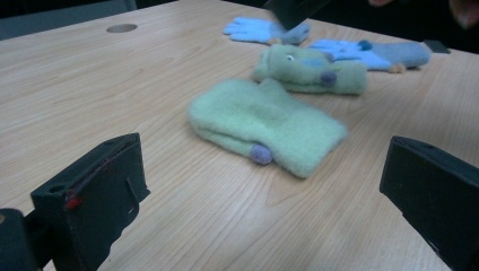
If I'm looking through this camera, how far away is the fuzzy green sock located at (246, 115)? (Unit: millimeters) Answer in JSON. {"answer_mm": 183}
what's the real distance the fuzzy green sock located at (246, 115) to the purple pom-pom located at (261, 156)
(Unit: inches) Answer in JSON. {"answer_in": 1.3}
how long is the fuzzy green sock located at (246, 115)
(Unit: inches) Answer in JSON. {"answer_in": 4.1}
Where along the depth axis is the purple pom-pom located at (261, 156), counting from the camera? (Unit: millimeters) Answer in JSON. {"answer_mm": 168}
